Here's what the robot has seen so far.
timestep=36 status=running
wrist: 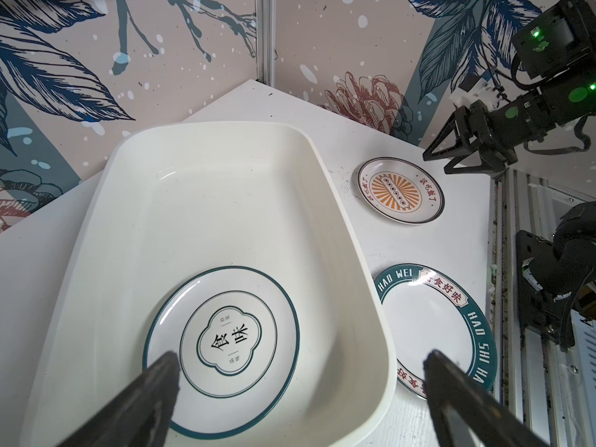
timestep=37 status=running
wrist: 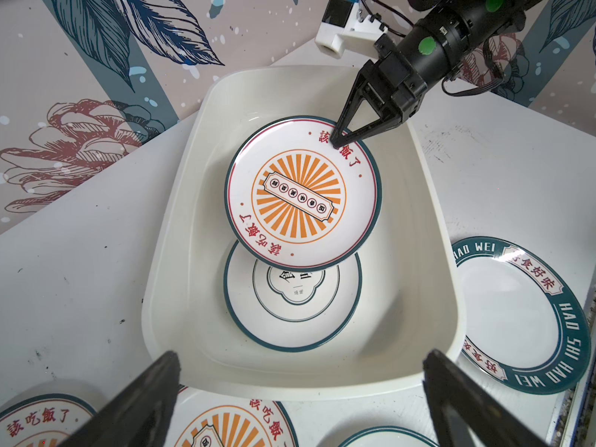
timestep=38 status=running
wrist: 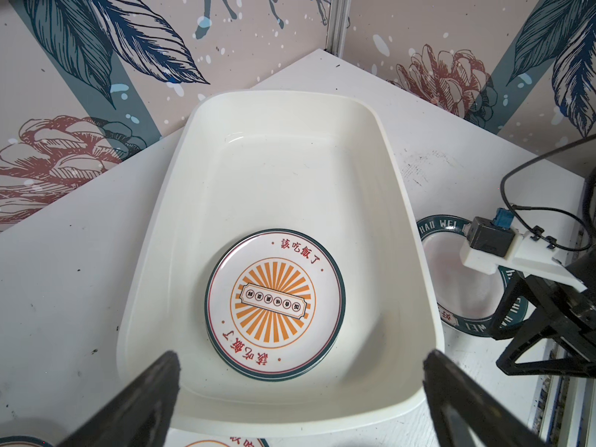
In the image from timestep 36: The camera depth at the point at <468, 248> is 458 mm.
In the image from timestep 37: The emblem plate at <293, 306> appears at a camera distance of 328 mm.
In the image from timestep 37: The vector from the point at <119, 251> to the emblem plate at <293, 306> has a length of 275 mm.
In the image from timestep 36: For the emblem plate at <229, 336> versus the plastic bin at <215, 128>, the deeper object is the plastic bin.
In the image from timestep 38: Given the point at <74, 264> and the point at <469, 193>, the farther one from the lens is the point at <469, 193>.
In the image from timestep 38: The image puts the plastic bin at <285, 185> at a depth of 456 mm.
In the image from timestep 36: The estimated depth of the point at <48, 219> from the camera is 408 mm.
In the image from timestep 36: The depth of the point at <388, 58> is 598 mm.
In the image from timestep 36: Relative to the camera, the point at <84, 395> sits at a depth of 252 mm.
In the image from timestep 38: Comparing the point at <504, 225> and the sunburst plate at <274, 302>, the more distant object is the sunburst plate at <274, 302>.
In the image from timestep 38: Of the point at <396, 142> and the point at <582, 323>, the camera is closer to the point at <582, 323>.
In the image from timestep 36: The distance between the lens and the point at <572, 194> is 582 mm.
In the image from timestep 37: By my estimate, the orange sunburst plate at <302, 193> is 297 mm from the camera.
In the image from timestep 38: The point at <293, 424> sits 215 mm from the camera.
